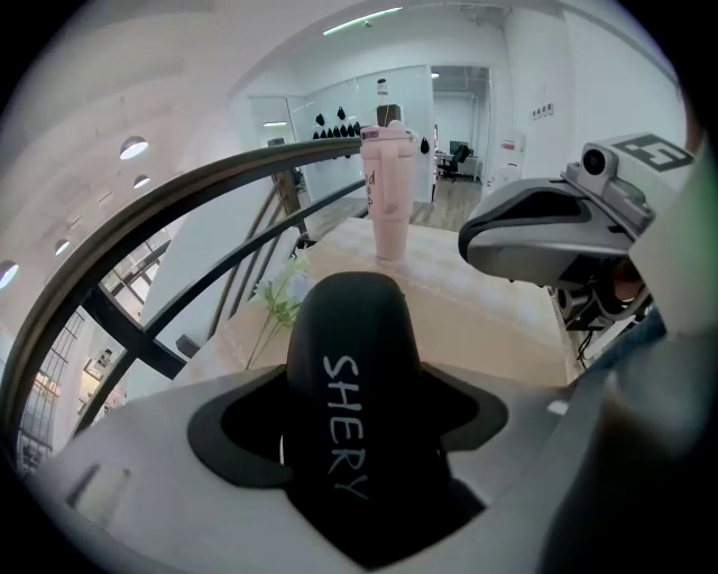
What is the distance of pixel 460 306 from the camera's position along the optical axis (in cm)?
27.0

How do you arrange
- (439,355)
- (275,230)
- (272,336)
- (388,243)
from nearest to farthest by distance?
1. (439,355)
2. (272,336)
3. (388,243)
4. (275,230)

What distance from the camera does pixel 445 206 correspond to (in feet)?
9.78

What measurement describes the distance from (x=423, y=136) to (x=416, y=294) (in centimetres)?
345.9

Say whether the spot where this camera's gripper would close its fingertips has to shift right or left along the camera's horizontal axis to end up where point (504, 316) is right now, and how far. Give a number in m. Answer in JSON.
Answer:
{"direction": "right", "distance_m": 0.252}

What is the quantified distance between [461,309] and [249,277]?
2065 millimetres

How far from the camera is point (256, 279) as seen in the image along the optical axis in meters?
1.85

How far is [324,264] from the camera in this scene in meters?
0.41

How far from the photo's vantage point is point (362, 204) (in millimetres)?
3381

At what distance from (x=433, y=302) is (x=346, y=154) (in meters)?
0.77

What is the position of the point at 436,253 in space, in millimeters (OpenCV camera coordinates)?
(199, -75, 385)

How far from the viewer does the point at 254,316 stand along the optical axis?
0.31 metres

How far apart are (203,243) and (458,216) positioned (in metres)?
3.65

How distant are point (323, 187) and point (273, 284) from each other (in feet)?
14.48

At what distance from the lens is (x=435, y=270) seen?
0.34 metres

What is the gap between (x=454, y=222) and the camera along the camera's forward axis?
247.4 cm

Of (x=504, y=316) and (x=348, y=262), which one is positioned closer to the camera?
(x=504, y=316)

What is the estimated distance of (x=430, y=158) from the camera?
8.262 feet

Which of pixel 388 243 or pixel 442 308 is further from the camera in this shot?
pixel 388 243

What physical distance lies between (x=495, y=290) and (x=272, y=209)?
2.28 meters

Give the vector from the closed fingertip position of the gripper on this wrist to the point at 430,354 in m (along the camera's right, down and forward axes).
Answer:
(0.099, 0.047, 0.110)

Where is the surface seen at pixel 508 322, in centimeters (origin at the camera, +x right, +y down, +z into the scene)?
(26.2, 6.4, 22.8)

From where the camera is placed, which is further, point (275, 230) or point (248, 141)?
point (248, 141)

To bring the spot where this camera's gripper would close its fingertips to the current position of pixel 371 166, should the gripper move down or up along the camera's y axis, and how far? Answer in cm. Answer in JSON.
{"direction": "up", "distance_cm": 25.3}

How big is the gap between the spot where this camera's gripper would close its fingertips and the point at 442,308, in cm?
21.7

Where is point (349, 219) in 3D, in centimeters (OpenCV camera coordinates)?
(-2.1, -24.2, 59.8)

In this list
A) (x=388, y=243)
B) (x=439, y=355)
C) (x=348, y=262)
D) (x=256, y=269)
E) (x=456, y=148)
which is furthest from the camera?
(x=456, y=148)
